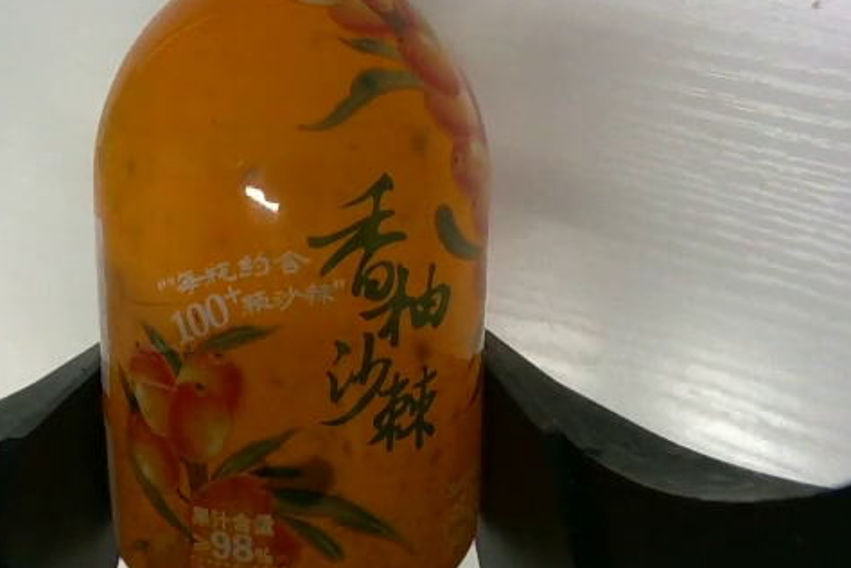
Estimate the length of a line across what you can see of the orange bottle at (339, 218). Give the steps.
True size ≈ 5.5 cm
Opposite edges: (97, 218), (485, 218)
Size in the image = 485 - 97 = 388 px
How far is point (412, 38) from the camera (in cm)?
9.6
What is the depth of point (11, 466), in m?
0.08
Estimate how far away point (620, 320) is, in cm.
18.5
